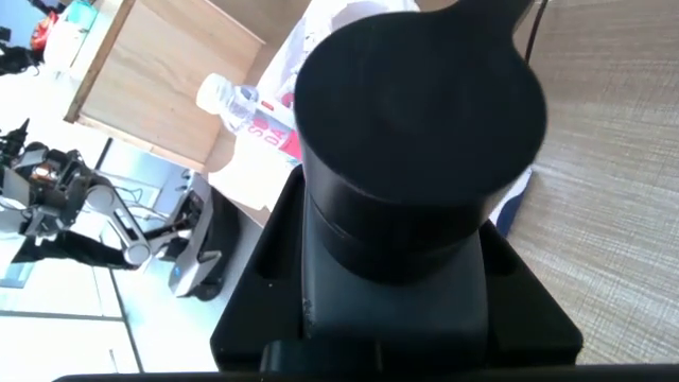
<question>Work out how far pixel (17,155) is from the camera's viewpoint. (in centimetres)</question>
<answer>164.6 centimetres.</answer>
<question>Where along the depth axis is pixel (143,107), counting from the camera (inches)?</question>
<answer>26.6 inches.</answer>
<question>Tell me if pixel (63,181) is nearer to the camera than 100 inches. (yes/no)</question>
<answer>Yes.</answer>
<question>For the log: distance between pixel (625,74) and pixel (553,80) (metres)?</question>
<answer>0.052 metres.</answer>
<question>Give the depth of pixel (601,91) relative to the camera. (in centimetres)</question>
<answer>28.6 centimetres.</answer>
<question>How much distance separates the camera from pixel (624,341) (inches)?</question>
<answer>9.1 inches.</answer>
